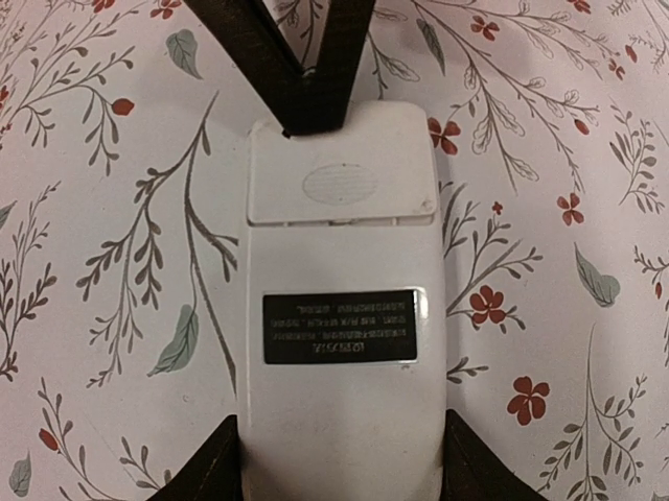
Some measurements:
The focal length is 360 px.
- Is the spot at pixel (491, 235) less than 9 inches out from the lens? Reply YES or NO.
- YES
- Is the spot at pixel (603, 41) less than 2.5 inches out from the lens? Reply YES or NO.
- NO
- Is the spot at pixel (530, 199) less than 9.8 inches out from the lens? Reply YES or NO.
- YES
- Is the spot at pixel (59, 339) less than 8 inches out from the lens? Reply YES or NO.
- YES
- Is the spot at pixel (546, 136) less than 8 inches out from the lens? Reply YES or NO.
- YES
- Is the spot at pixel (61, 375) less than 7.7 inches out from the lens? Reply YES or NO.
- YES
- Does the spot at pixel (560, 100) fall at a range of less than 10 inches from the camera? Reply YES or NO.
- YES
